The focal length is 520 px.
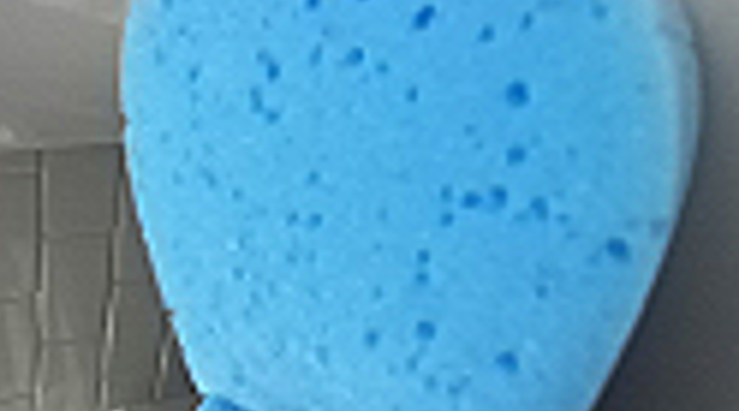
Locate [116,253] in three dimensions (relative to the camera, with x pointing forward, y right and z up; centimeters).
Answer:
(65.7, -32.0, -6.1)

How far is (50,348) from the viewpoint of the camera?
0.669 metres

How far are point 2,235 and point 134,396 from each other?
0.341m

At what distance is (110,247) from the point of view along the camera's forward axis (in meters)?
0.649

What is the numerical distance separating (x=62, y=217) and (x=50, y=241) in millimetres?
33

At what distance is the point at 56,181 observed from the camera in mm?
577

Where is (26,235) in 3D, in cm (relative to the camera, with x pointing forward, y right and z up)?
(58.5, -38.6, -3.4)

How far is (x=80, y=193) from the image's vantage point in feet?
1.959

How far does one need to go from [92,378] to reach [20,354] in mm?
109

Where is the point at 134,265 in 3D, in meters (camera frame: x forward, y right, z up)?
(0.678, -0.307, -0.078)

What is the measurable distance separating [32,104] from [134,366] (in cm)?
52.9

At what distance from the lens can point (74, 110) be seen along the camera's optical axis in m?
0.364

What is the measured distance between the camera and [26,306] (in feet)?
2.048

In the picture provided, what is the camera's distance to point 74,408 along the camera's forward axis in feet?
2.408

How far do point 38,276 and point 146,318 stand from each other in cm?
15.7

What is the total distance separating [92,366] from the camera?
71.8cm

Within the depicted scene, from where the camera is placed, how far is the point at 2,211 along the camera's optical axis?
0.560m
